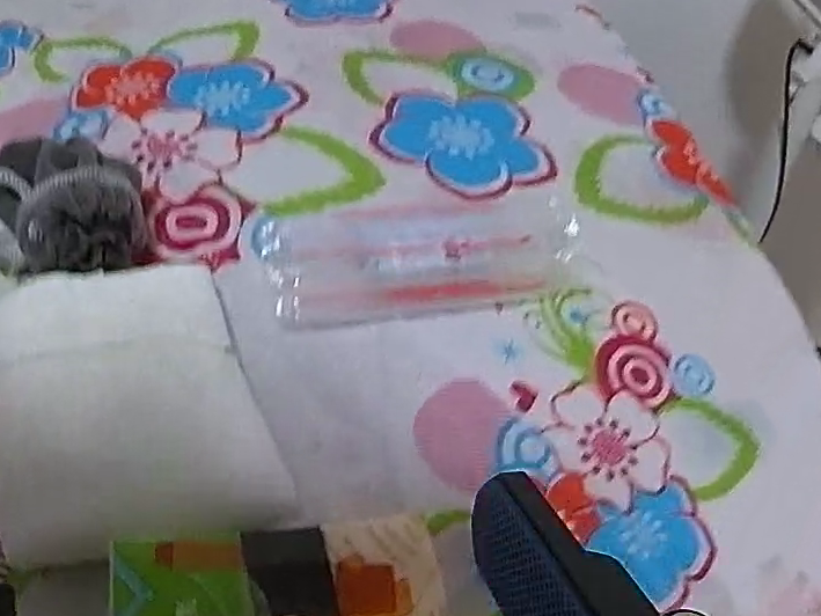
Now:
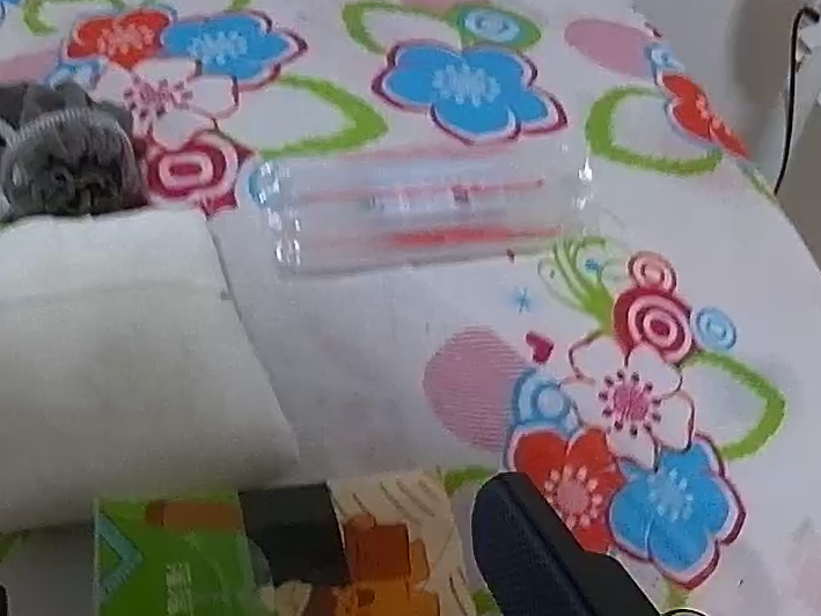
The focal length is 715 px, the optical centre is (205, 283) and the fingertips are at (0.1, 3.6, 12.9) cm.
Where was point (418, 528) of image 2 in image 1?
[403, 568]
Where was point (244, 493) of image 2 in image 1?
[245, 535]
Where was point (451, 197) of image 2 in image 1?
[442, 254]
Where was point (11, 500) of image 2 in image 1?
[30, 539]
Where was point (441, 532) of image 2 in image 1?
[424, 571]
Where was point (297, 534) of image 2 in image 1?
[293, 573]
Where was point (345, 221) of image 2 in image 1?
[342, 277]
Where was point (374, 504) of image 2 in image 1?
[363, 545]
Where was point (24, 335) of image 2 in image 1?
[41, 385]
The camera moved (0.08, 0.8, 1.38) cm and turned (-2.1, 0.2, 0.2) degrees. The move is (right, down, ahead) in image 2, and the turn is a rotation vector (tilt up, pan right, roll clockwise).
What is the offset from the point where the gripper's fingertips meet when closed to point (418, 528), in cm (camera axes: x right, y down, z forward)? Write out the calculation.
In image 1: (403, 568)
Lens distortion: too large to triangulate
Depth by eye ≈ 12.8 cm
Right of the camera ≈ 4.1 cm
Down from the camera ≈ 4.7 cm
From the fingertips = (right, down, depth) - fingertips = (4.1, 4.7, 12.8) - (0.1, 3.6, 12.9) = (4.0, 1.1, -0.1) cm
If I closed now, would that point be between the fingertips? maybe
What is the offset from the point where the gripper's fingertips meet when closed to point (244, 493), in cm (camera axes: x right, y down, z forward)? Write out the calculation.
In image 1: (245, 535)
Lens distortion: too large to triangulate
Depth by eye ≈ 13.7 cm
Right of the camera ≈ 0.8 cm
Down from the camera ≈ 4.2 cm
From the fingertips = (right, down, depth) - fingertips = (0.8, 4.2, 13.7) - (0.1, 3.6, 12.9) = (0.7, 0.6, 0.8) cm
If I closed now, would that point be between the fingertips? maybe
